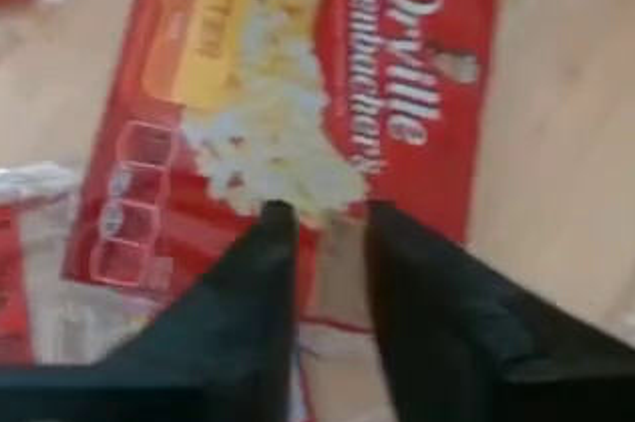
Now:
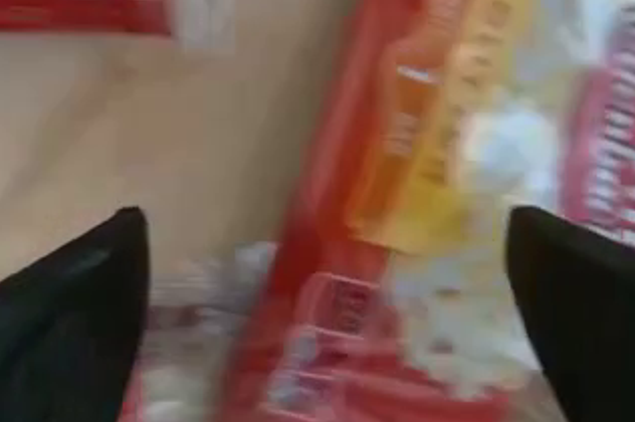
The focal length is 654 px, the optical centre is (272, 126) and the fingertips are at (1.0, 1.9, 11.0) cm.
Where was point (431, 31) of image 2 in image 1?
out of view
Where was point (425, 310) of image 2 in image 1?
[215, 150]
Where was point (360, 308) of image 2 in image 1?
[164, 147]
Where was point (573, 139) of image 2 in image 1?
[325, 32]
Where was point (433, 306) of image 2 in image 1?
[222, 148]
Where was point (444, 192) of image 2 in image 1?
[217, 63]
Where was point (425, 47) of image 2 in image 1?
out of view
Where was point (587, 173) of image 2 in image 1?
[345, 56]
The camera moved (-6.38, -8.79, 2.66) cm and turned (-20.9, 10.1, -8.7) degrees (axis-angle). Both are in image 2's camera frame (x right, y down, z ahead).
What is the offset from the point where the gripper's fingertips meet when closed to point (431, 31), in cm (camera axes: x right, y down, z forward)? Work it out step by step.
Same point in image 1: out of view, so can't triangulate
Depth by eye ≈ 10.9 cm
Right of the camera = (x − centre x) × depth / focal length = (431 − 272) × 10.9 / 654 = 2.7 cm
Down from the camera = (y − centre y) × depth / focal length = (31 − 126) × 10.9 / 654 = -1.6 cm
From the fingertips = (right, down, depth) − fingertips = (2.7, -1.6, 10.9) − (1.0, 1.9, 11.0) = (1.7, -3.5, -0.1) cm
If I closed now, would that point be between the fingertips? no
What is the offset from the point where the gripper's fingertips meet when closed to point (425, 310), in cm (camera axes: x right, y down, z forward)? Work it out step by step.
Same point in image 1: (215, 150)
Lens distortion: small
Corrected for the turn = (215, 150) rotated by (20.9, -10.1, 8.7) degrees = (104, -119)
Shift in y = -119 − 310 = -429 px
Pixels from centre = -119 − 126 = -245 px
Depth = (focal length × move down − pixels from centre × move ahead) / shift = (654 × (-8.79) − (-245) × 2.66) / (-429) = (-5748.66 − (-651.7)) / (-429) = -5096.96 / (-429) = 11.9 cm
Right of the camera = (x − centre x) × depth / focal length = (425 − 272) × 11.9 / 654 = 2.8 cm
Down from the camera = (y − centre y) × depth / focal length = (310 − 126) × 11.9 / 654 = 3.3 cm
From the fingertips = (right, down, depth) − fingertips = (2.8, 3.3, 11.9) − (1.0, 1.9, 11.0) = (1.8, 1.4, 0.9) cm
If I closed now, would that point be between the fingertips? maybe
